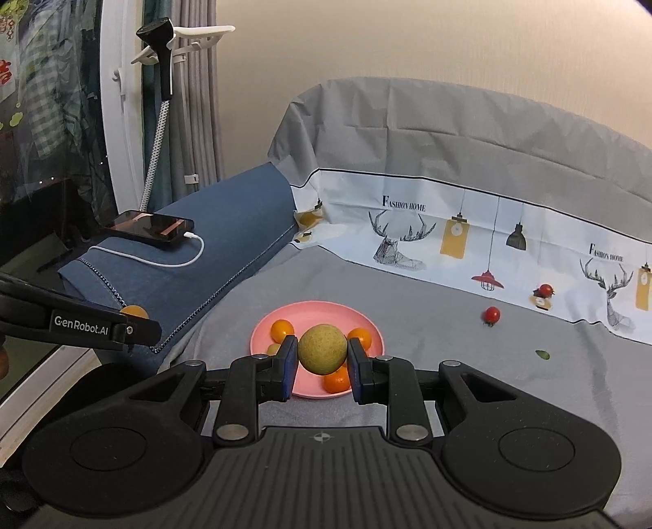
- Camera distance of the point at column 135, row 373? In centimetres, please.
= 35.4
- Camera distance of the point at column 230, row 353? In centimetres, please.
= 44.1
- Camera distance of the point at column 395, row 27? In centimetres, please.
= 66.9
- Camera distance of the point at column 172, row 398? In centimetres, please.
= 6.7
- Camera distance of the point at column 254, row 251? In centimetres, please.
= 62.6
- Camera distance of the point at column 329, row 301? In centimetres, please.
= 57.0
